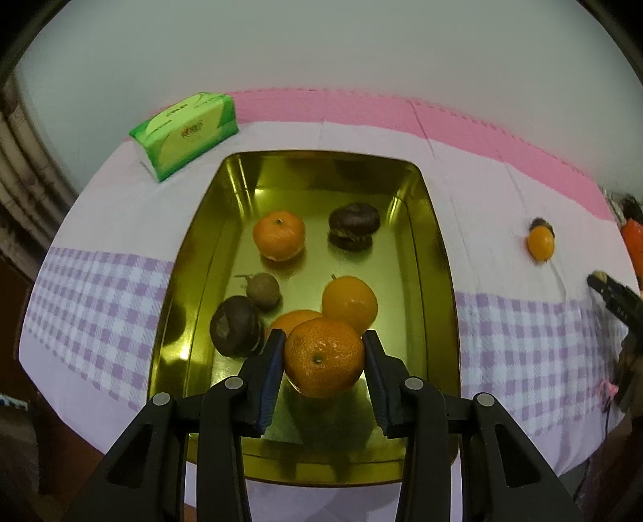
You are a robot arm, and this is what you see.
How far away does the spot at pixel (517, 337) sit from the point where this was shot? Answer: The depth of the spot at pixel (517, 337) is 18.4 cm.
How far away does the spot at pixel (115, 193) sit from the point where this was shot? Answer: The depth of the spot at pixel (115, 193) is 27.3 cm.
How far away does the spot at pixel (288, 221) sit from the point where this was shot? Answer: The depth of the spot at pixel (288, 221) is 19.4 cm.
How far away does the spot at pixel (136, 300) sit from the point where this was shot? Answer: The depth of the spot at pixel (136, 300) is 19.5 cm.
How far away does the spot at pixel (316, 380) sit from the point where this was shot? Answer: The depth of the spot at pixel (316, 380) is 9.9 cm.
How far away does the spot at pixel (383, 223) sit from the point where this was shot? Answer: The depth of the spot at pixel (383, 223) is 23.9 cm.
